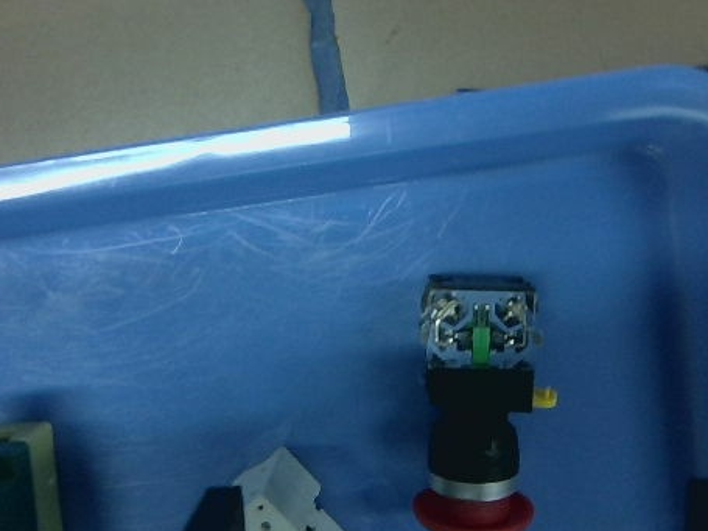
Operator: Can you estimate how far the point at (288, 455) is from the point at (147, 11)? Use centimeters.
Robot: The point at (288, 455) lies at a distance from the point at (147, 11) of about 14.9 cm.
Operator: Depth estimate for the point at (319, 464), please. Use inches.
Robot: The depth of the point at (319, 464) is 9.7 in.
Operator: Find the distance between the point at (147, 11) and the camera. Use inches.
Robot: Relative to the camera, the point at (147, 11) sits at a depth of 9.0 in.
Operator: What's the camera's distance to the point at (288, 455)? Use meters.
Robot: From the lens, the point at (288, 455) is about 0.239 m away.
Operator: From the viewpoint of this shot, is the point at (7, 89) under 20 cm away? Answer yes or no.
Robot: No
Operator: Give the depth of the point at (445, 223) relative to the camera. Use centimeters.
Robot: Seen from the camera, the point at (445, 223) lies at a depth of 23.0 cm.
